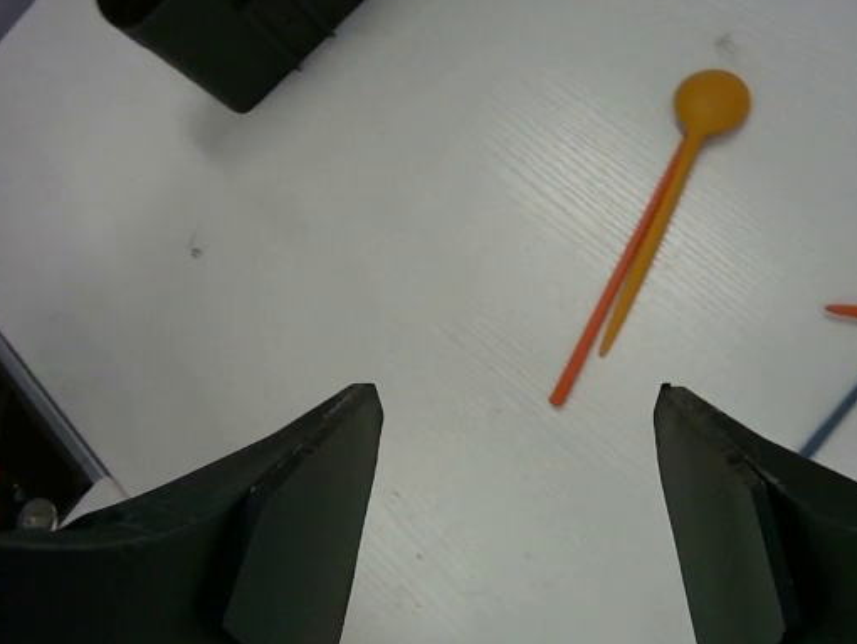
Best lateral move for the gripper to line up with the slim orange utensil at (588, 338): right.
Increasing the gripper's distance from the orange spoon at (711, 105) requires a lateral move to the left.
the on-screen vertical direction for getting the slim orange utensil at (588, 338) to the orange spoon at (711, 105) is up
